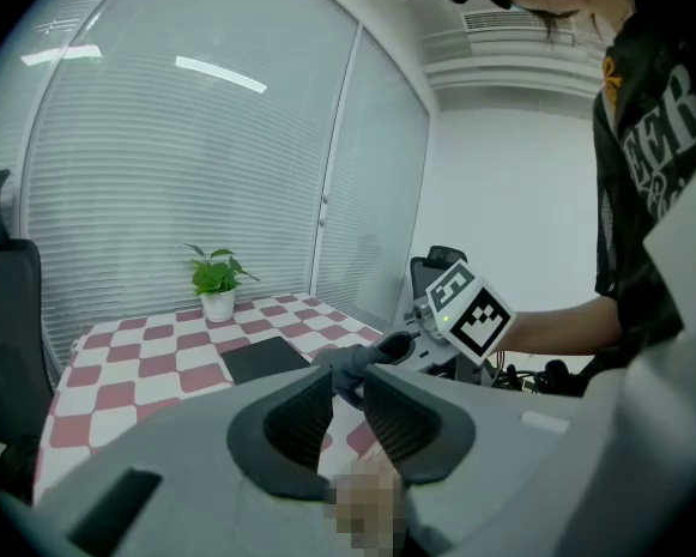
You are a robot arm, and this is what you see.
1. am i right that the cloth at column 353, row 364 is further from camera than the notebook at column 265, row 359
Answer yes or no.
No.
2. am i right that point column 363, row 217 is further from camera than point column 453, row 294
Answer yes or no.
Yes.
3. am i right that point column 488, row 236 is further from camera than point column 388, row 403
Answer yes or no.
Yes.
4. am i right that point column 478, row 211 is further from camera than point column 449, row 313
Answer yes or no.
Yes.
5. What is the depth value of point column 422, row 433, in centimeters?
The depth is 5.8cm.
